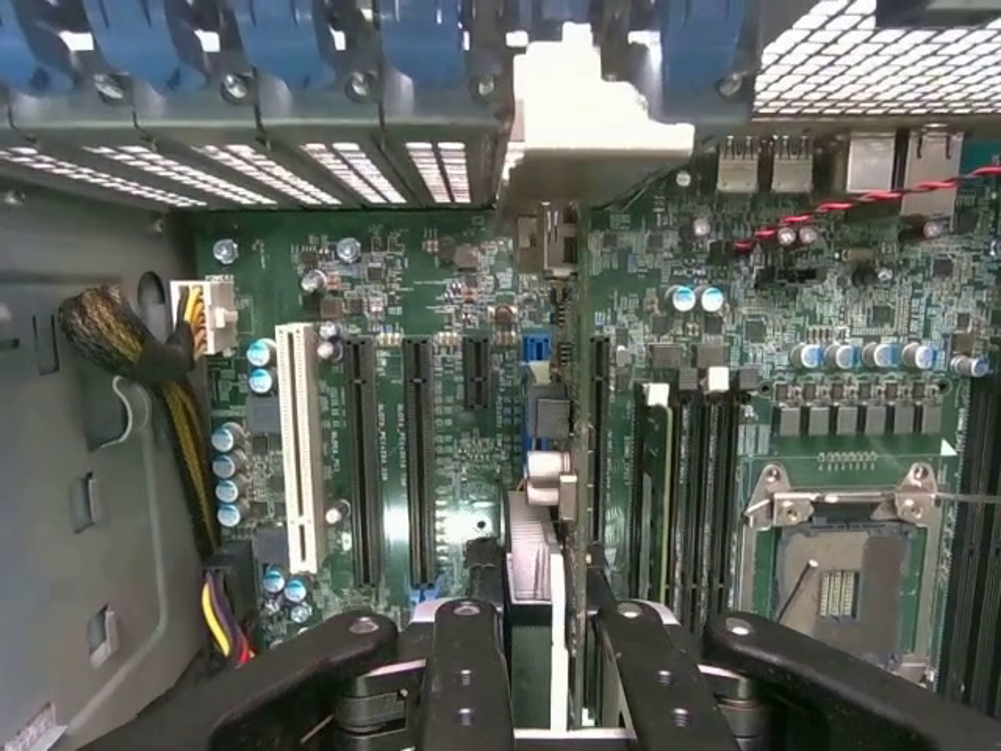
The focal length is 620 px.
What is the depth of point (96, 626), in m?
0.166
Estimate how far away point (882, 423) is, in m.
0.217
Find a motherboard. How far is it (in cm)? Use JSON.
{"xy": [767, 390], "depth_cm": 22.1}
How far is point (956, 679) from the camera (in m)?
0.238
